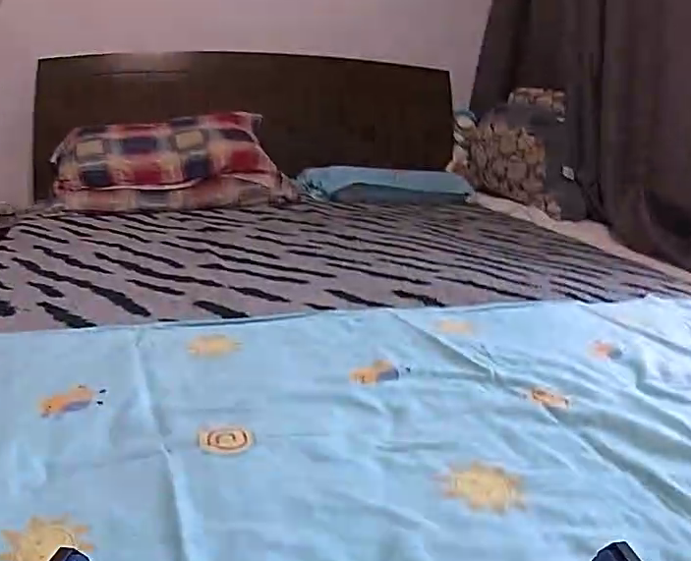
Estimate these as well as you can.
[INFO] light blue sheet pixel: 346,496
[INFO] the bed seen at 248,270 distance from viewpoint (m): 0.984
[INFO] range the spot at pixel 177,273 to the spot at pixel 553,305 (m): 0.593
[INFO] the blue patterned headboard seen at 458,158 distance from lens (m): not in this picture
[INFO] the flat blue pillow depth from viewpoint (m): 1.831
